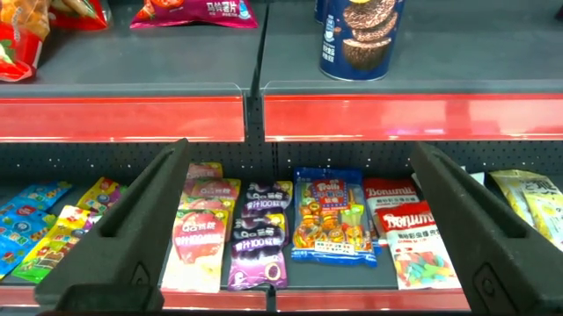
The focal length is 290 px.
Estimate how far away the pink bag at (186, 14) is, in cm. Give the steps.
True size ≈ 15.2 cm
Edge pixels: (137, 14), (253, 14)
Apparent size = 253 − 137 = 116 px
Depth = focal length × true size / apparent size = 290 × 15.2 / 116 = 38.0 cm
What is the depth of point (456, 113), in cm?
23.3
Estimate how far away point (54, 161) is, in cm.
69.2
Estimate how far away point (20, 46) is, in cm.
28.0
